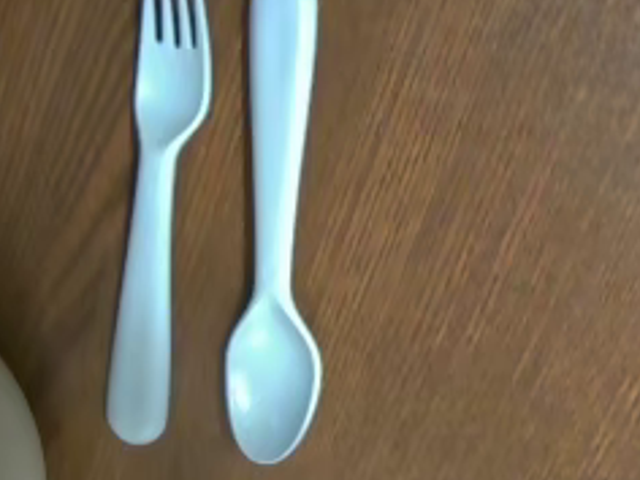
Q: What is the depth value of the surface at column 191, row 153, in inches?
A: 12.1 inches.
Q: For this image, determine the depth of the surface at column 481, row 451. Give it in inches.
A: 11.5 inches.
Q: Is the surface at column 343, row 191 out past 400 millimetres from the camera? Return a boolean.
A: False
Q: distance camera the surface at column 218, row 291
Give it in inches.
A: 12.3 inches.
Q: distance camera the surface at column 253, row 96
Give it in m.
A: 0.293 metres.
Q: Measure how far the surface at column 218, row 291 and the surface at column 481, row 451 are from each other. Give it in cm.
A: 10.5 centimetres.
